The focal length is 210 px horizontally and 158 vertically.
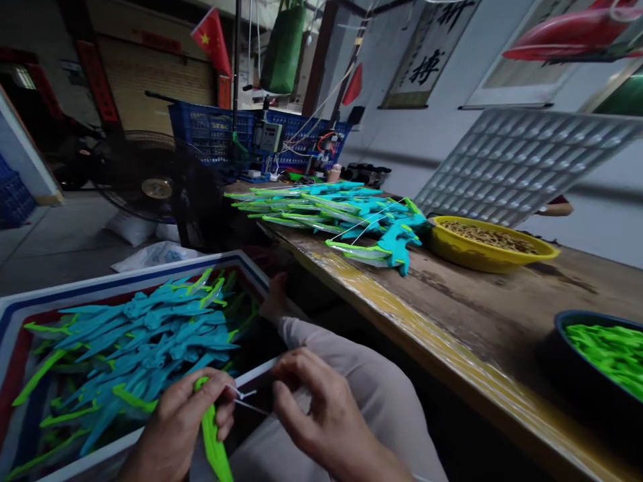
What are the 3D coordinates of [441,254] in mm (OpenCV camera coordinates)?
(386, 59, 824)

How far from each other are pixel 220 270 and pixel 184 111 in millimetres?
1225

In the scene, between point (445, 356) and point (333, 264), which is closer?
point (445, 356)

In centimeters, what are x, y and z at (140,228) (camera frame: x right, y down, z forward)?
(-135.6, -12.6, 129.3)

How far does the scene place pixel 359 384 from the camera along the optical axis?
35.8cm

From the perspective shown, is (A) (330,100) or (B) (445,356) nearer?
(B) (445,356)

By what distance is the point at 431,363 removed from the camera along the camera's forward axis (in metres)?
0.434

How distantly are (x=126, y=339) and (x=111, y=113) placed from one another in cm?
560.2

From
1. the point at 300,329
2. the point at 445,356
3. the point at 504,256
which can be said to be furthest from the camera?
the point at 504,256

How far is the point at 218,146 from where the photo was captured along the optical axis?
1245 millimetres

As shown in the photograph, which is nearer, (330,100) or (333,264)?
(333,264)

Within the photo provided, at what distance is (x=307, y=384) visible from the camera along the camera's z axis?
0.717 ft

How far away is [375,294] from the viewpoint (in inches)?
20.81

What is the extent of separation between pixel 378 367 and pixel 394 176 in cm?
287.8

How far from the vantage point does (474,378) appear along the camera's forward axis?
0.408m

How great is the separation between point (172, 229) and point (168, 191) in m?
0.764

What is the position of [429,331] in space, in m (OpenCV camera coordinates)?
(0.201, 0.237, 0.474)

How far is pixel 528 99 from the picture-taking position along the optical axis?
1960 millimetres

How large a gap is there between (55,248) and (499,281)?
2.497m

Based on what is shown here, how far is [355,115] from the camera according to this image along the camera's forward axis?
2.814 meters

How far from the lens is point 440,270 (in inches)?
29.33

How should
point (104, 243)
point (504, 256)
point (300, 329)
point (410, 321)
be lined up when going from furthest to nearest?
1. point (104, 243)
2. point (504, 256)
3. point (300, 329)
4. point (410, 321)

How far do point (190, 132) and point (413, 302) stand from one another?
1.530 meters
